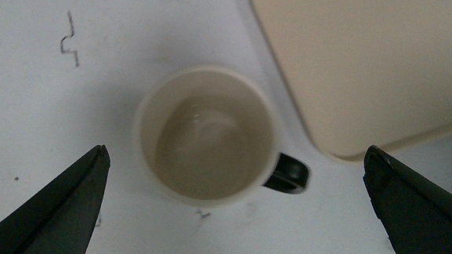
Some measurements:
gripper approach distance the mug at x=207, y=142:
0.142m
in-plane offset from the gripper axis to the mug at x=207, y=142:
left: 0.003m; down: 0.120m
